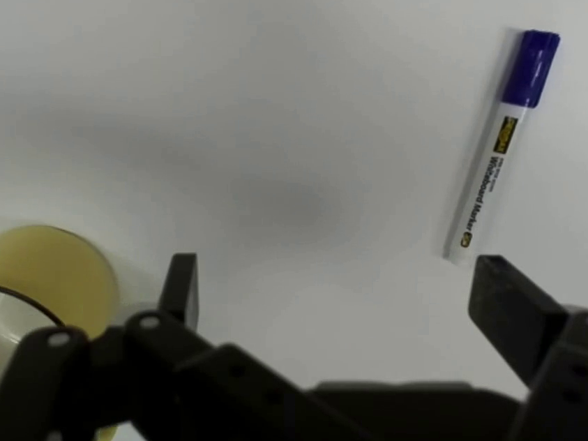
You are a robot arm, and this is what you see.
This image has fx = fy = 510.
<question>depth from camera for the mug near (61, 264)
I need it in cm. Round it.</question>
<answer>25 centimeters</answer>
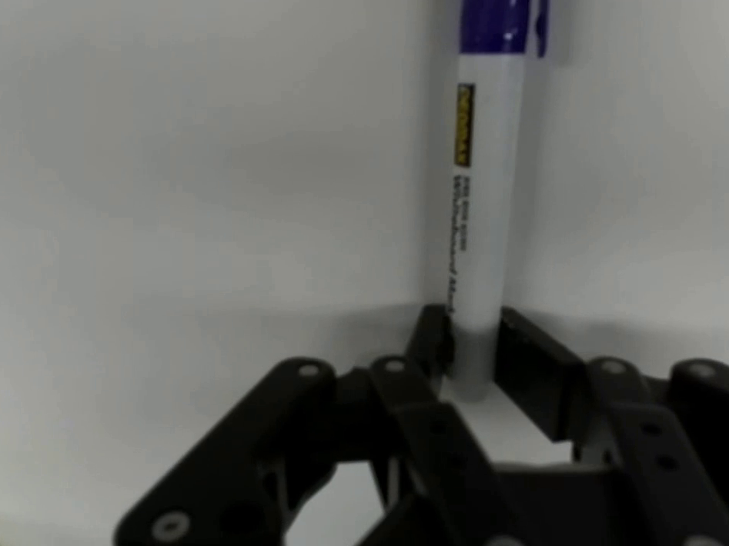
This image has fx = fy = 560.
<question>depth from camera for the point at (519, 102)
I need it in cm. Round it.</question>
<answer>13 centimeters</answer>
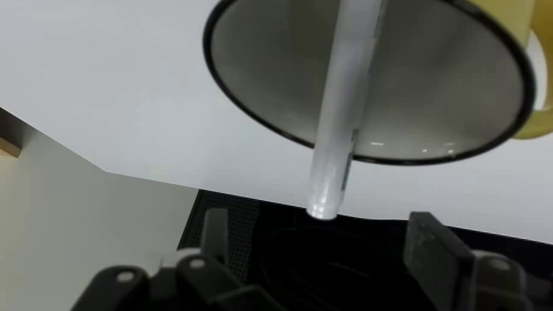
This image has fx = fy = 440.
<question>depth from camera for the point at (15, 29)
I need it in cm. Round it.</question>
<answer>35 centimeters</answer>
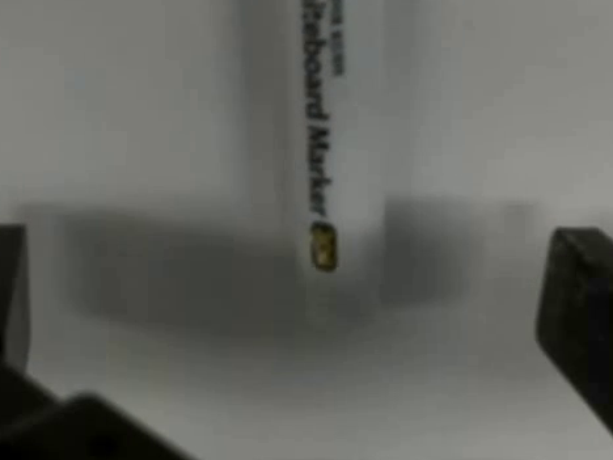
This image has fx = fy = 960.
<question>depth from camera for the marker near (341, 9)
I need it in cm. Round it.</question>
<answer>15 centimeters</answer>
